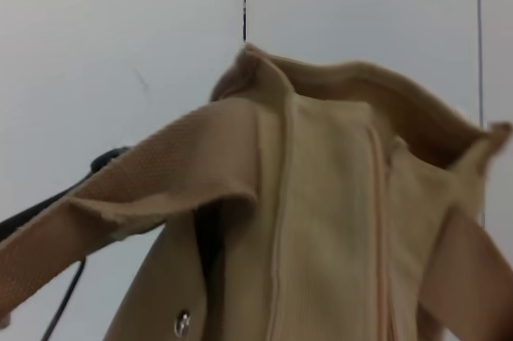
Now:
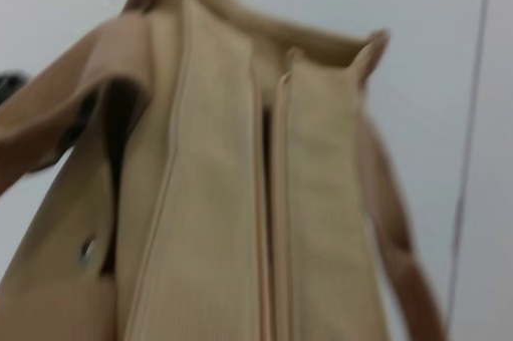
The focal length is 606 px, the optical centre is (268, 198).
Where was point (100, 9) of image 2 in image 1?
[140, 94]
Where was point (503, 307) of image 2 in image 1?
out of view
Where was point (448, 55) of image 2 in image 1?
[460, 105]
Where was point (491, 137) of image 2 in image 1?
[510, 176]
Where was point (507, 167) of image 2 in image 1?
out of view
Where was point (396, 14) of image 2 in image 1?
[407, 72]
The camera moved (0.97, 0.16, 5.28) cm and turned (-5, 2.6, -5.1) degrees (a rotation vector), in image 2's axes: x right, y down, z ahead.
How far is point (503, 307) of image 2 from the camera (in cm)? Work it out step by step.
In image 1: out of view, so can't triangulate
Estimated depth ≈ 60.6 cm
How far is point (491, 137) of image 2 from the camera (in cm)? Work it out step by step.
In image 1: (510, 176)
Lens distortion: small
With the camera's turn undone = (510, 176) rotated by (5, -2.6, 5.1) degrees = (483, 144)
Disparity in x = 483 - 491 = -8 px, too small to triangulate
Estimated depth ≈ 63.7 cm
